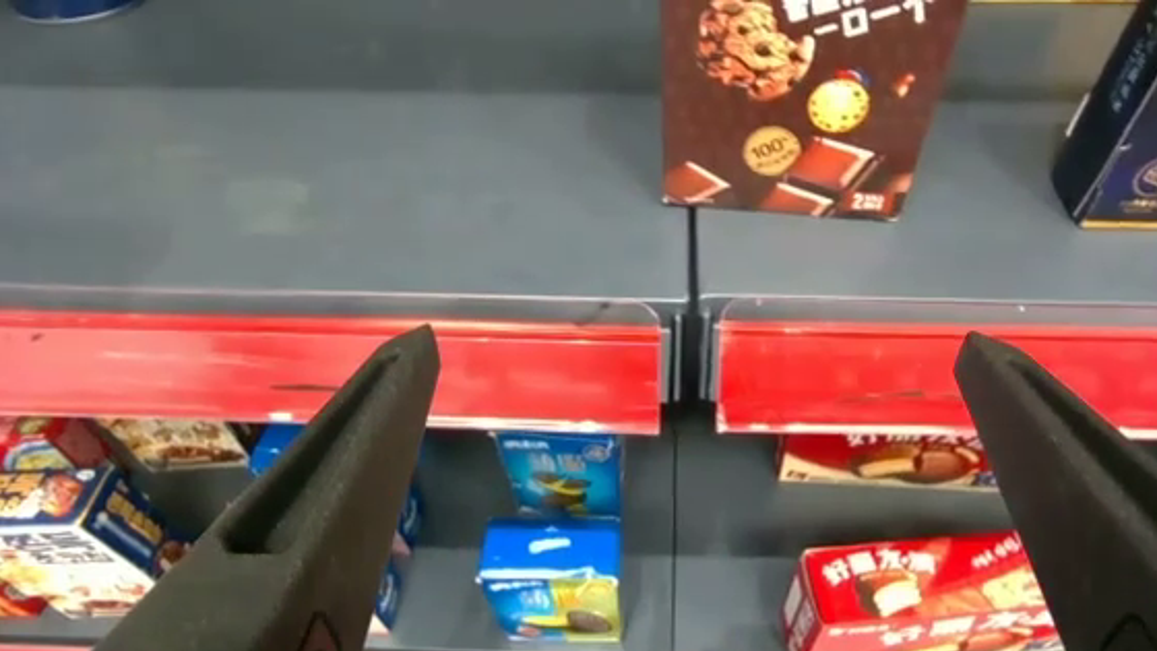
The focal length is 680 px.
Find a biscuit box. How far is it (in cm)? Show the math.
Location: (802, 104)
Endpoints: (662, 110), (934, 110)
Apparent span = 934 - 662 = 272 px
Physical span ≈ 9.2 cm
Depth = focal length × physical span / apparent span = 680 × 9.2 / 272 = 23.0 cm
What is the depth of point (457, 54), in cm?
33.7
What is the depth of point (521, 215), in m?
0.259
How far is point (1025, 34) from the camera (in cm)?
34.1
